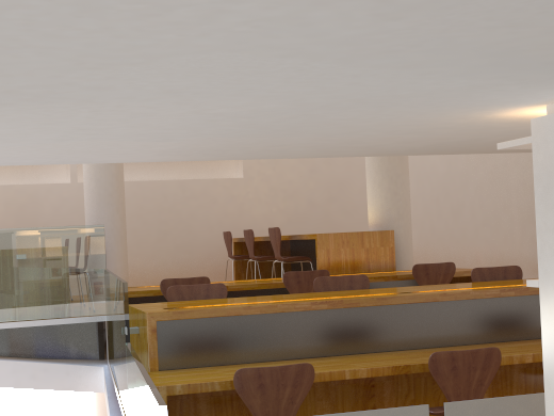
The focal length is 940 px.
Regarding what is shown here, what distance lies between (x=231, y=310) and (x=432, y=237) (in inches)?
288

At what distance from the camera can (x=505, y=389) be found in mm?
5499

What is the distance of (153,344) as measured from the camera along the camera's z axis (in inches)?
195

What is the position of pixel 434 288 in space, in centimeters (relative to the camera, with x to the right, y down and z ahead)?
(97, 50, 588)

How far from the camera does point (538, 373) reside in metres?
5.57

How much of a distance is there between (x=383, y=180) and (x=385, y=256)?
89cm

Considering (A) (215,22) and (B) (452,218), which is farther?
(B) (452,218)

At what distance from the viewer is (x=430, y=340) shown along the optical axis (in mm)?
5431

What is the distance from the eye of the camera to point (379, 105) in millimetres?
2008

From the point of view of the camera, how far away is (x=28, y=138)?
7.47 ft

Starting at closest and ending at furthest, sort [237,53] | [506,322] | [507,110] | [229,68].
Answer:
[237,53] < [229,68] < [507,110] < [506,322]

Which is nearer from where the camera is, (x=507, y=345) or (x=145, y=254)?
(x=507, y=345)

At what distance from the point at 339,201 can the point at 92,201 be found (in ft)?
12.8

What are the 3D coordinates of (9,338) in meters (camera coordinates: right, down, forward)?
(-2.27, 1.11, 7.93)

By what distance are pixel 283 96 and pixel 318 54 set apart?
1.32 ft

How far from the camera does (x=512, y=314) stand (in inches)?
220

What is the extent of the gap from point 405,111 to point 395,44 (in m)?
0.78

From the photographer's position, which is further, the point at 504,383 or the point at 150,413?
the point at 504,383

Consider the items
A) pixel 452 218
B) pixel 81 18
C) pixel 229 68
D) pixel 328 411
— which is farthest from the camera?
pixel 452 218

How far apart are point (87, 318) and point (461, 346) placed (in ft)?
12.0

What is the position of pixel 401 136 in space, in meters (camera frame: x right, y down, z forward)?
(0.35, -0.20, 2.68)

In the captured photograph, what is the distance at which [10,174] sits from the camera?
1157cm

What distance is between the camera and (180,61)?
1.41m
